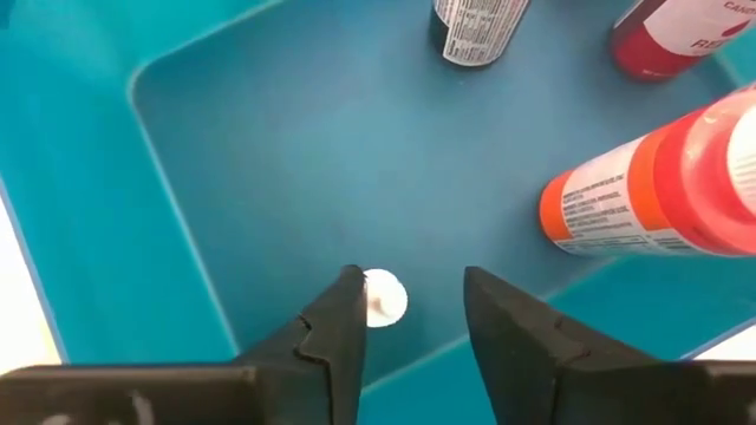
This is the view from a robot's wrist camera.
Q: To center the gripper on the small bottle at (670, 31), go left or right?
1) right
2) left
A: 1
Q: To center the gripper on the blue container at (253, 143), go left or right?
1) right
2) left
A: 2
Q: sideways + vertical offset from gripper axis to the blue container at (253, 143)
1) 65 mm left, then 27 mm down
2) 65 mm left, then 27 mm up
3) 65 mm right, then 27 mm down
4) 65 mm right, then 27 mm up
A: 2
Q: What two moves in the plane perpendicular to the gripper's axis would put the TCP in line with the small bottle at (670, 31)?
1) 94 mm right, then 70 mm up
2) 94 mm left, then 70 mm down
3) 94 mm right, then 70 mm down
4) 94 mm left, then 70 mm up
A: 1
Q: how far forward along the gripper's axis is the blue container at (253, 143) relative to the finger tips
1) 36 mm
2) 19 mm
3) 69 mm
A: 3
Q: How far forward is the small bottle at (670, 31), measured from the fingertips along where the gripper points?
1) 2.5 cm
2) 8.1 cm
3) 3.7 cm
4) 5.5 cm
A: 4
